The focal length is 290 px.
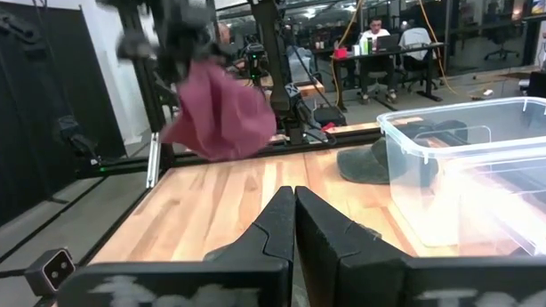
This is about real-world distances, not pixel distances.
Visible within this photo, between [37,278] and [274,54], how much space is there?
0.580 metres

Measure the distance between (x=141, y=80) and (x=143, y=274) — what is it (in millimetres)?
770

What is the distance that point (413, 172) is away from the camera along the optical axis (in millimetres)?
372

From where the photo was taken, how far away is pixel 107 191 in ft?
8.635

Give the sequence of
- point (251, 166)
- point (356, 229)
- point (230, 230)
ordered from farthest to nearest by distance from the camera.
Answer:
point (251, 166) > point (230, 230) > point (356, 229)

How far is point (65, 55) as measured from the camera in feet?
9.268

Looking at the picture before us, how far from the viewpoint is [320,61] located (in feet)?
14.295

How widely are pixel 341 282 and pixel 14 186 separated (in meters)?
3.121

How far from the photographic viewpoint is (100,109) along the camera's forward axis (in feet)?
10.611

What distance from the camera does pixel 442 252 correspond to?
38.1 cm

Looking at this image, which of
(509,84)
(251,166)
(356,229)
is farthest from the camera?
(509,84)

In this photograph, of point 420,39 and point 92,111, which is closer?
point 92,111

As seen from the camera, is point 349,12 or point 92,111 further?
point 349,12

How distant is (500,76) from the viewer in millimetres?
4023

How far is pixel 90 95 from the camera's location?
3.101 m

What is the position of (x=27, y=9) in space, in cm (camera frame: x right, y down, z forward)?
(-212.6, -124.5, 247.2)

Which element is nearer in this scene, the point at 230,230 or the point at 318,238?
the point at 318,238

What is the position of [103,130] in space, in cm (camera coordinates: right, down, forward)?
(-193.6, -26.5, 328.3)

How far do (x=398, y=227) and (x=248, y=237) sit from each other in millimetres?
430

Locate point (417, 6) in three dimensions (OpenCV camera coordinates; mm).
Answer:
(2012, -2044, 4019)

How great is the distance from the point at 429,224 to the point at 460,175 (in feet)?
0.287

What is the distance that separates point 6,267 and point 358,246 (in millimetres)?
2515

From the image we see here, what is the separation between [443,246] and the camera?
0.387 metres
